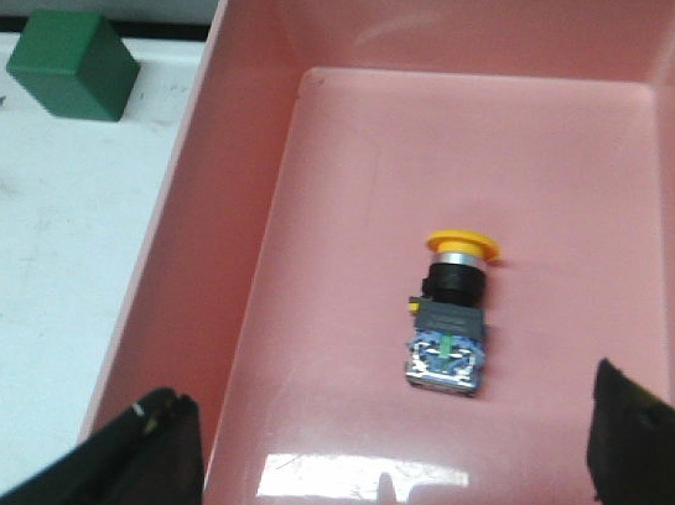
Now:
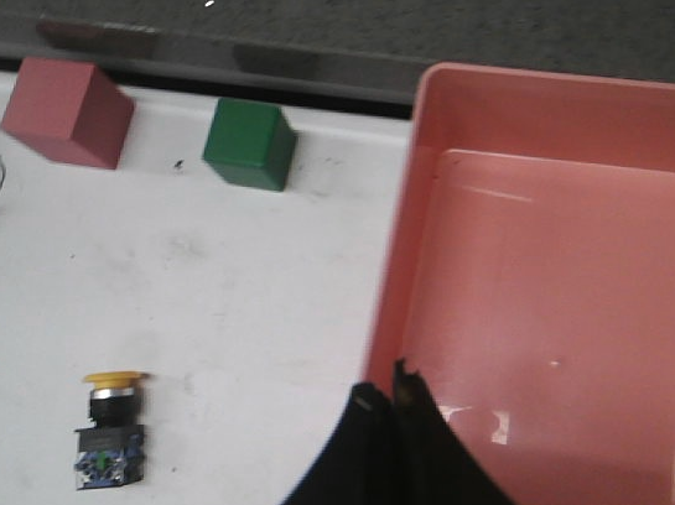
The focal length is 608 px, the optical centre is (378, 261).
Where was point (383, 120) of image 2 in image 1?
hidden
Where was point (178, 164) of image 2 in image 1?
[1, 100]
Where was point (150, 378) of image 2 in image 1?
out of view
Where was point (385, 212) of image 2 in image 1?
hidden
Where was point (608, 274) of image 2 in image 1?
[497, 195]
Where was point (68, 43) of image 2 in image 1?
out of view
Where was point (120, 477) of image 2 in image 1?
out of view
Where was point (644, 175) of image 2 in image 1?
[538, 87]
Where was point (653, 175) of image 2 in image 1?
[548, 87]
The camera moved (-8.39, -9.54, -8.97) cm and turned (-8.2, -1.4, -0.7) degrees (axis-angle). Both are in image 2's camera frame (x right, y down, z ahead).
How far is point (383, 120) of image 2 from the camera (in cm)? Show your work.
In image 1: hidden, so can't triangulate
Depth ≈ 48.3 cm
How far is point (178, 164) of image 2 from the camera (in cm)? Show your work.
In image 1: (1, 100)
Lens distortion: small
Without the rotation = (1, 100) rotated by (8.2, 1.4, 0.7) degrees = (6, 1)
Disparity in x = 6 − 178 = -172 px
Pixels from centre = 6 − 378 = -372 px
Depth = (focal length × move right − pixels from centre × move ahead) / disparity = (608 × (-8.39) − (-372) × (-8.97)) / (-172) = (-5101.12 − 3336.84) / (-172) = -8437.96 / (-172) = 49.1 cm
